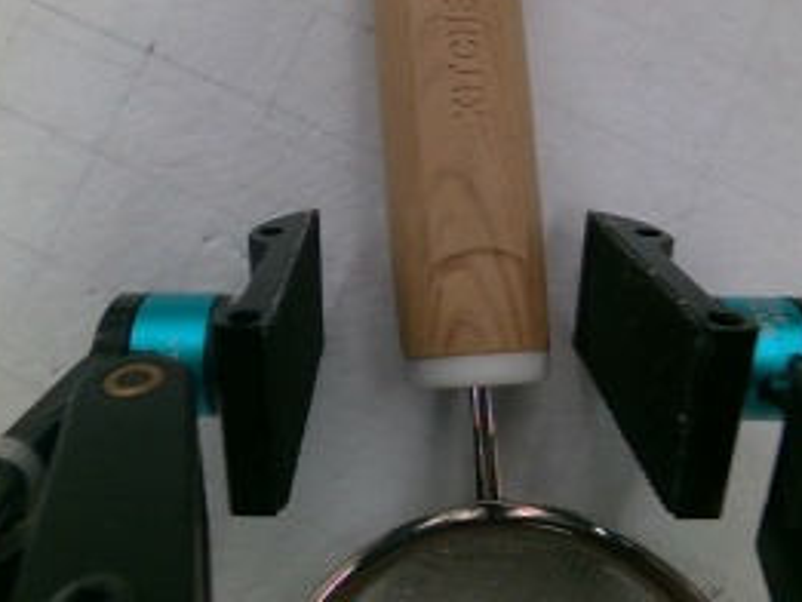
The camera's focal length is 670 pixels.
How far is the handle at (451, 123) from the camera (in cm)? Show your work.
Actual span ≈ 2.1 cm
Edges: (385, 129), (529, 118)
Apparent span = √((529 − 385)² + (129 − 118)²) = 144 px
Depth = focal length × actual span ÷ apparent span = 670 × 2.1 ÷ 144 = 9.8 cm
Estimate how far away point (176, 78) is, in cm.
11.3
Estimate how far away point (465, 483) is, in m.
0.104
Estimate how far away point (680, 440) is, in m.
0.070
